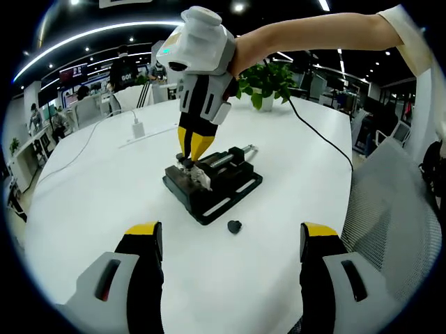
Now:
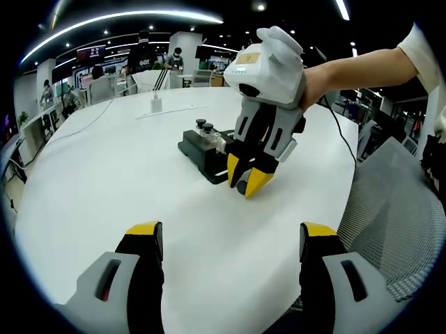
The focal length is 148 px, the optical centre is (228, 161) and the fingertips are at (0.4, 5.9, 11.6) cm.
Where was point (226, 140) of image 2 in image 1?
[209, 177]
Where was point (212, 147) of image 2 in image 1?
[196, 188]
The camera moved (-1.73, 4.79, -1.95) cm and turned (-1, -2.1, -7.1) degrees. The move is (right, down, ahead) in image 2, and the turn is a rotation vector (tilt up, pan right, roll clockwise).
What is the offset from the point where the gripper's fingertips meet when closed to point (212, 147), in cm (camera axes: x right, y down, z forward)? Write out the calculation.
In image 1: (196, 188)
Lens distortion: small
Corrected for the turn = (196, 188) rotated by (1, 2.1, 7.1) degrees = (199, 181)
Parallax in y = 181 - 147 = 34 px
Pixels from centre = 181 - 161 = 20 px
Depth = (focal length * move down - pixels from centre * move ahead) / parallax = (148 * 4.79 - 20 * (-1.95)) / 34 = (708.92 - (-39)) / 34 = 747.92 / 34 = 22.0 cm
Right of the camera = (x - centre x) * depth / focal length = (212 - 228) * 22.0 / 148 = -2.4 cm
Down from the camera = (y - centre y) * depth / focal length = (147 - 161) * 22.0 / 148 = -2.1 cm
Offset = (right, down, depth) - fingertips = (-2.4, -2.1, 22.0) - (0.4, 5.9, 11.6) = (-2.8, -8.0, 10.4) cm
If I closed now, would that point be between the fingertips? no
